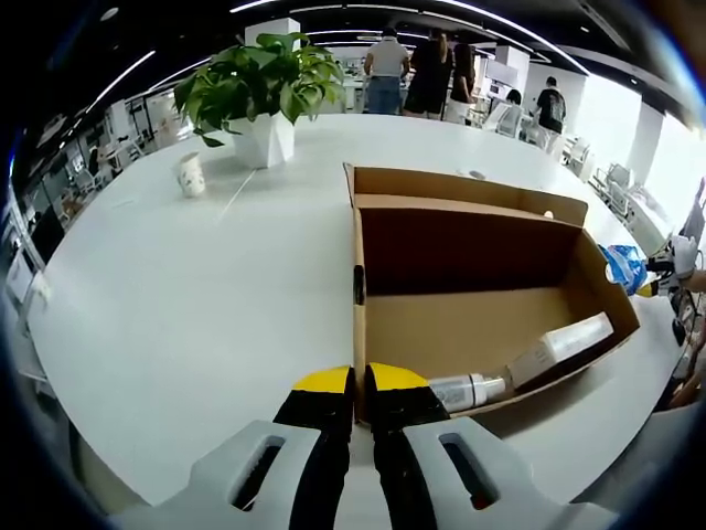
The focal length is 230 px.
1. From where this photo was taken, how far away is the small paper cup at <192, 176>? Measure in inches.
Somewhere near 14.2 inches.
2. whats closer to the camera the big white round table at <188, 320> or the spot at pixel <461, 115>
The nearer one is the big white round table at <188, 320>.
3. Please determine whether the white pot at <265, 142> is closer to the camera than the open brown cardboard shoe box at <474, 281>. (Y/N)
N
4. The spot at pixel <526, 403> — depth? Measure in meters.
The spot at pixel <526, 403> sits about 0.141 meters away.
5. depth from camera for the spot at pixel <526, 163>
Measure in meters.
Roughly 0.586 meters.
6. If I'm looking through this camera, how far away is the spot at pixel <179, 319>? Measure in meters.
Its depth is about 0.210 meters.
